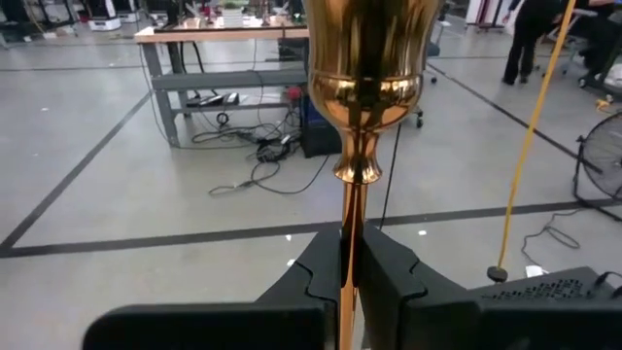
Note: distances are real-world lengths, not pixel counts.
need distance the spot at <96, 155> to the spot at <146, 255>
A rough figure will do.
1.3 m.
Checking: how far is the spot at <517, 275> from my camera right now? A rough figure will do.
1.5 m.
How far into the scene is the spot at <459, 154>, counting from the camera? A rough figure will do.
2.3 m.
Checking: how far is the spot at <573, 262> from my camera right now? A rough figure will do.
1.5 m.
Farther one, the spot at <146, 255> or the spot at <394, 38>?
The spot at <146, 255>.
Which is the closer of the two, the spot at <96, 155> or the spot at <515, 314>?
The spot at <515, 314>.
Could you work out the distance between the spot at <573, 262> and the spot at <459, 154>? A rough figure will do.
1.0 m.
